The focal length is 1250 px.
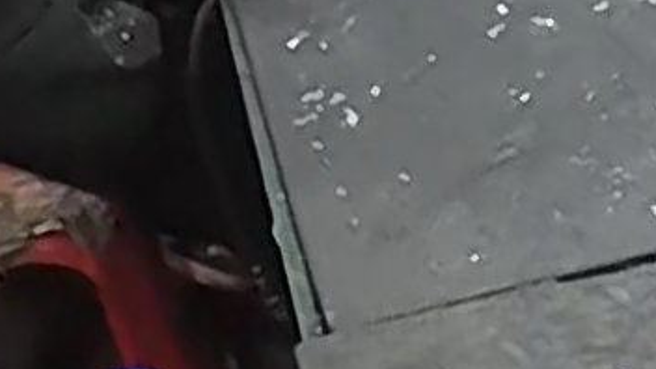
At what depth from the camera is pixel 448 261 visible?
2.185 feet

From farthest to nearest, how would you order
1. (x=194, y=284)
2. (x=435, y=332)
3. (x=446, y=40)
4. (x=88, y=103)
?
1. (x=194, y=284)
2. (x=88, y=103)
3. (x=446, y=40)
4. (x=435, y=332)

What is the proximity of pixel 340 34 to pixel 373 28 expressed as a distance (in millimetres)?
25

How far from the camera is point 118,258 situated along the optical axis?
1.317 meters

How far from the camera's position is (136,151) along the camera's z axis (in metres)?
1.248

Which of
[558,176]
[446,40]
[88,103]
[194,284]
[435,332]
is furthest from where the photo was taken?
[194,284]

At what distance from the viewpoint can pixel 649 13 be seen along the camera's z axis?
0.879 meters

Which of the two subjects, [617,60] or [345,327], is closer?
[345,327]

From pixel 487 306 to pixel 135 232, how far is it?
753 mm

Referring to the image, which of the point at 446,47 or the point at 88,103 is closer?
the point at 446,47

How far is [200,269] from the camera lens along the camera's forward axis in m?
1.448

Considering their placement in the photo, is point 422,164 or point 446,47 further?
point 446,47

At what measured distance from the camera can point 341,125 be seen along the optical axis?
2.671 ft

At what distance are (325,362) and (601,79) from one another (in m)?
0.316

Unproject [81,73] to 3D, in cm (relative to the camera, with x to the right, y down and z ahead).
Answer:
(-23.5, -10.6, 120.4)

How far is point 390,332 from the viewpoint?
0.618m

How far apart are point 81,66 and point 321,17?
33.8cm

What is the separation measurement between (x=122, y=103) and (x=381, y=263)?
1.970 ft

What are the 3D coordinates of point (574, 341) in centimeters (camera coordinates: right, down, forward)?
(11.9, 7.6, 59.6)

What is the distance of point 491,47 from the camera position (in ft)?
2.863

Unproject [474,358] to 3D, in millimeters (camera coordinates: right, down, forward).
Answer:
(70, 83, 589)

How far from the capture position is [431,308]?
0.633 meters

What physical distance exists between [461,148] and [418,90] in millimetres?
85
